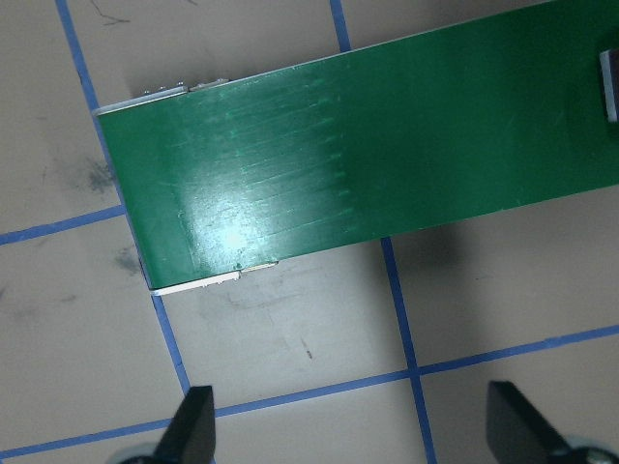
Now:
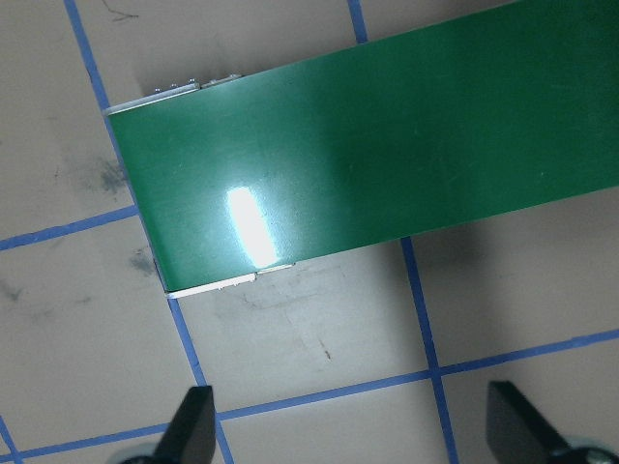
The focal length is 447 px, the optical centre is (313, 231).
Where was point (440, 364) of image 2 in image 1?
[419, 364]
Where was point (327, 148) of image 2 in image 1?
[310, 150]
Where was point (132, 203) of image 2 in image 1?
[118, 202]
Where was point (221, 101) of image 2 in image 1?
[209, 103]
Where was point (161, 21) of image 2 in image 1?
[151, 26]
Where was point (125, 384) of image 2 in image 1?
[108, 383]
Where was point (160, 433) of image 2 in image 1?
[146, 432]
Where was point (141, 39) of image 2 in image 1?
[132, 43]
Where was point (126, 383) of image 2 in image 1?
[109, 382]
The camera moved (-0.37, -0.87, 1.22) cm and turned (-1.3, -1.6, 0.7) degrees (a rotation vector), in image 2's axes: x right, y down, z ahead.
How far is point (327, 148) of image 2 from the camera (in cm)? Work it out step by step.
In image 1: (310, 150)
Lens distortion: small
Corrected for the turn = (310, 150) rotated by (1.3, 1.6, -0.7) degrees = (321, 139)
Parallax in y = 139 - 148 = -9 px, too small to triangulate
Depth by eye ≈ 34.9 cm
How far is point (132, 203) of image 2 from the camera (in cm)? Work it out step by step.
In image 1: (118, 202)
Lens distortion: small
Corrected for the turn = (118, 202) rotated by (1.3, 1.6, -0.7) degrees = (132, 194)
Parallax in y = 194 - 203 = -9 px, too small to triangulate
Depth by eye ≈ 43.5 cm
